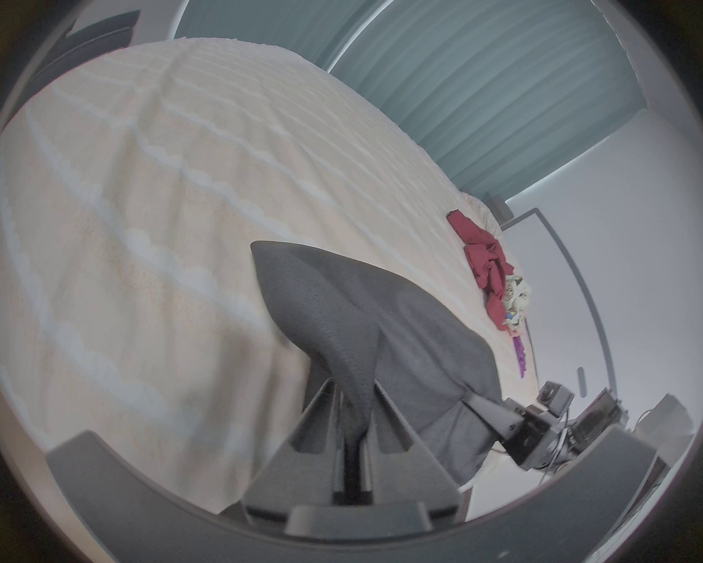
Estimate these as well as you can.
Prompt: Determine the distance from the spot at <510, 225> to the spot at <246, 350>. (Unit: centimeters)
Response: around 181.3cm

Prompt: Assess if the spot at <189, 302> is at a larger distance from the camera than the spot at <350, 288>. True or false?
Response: false

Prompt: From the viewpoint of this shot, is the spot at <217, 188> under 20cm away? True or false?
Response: true

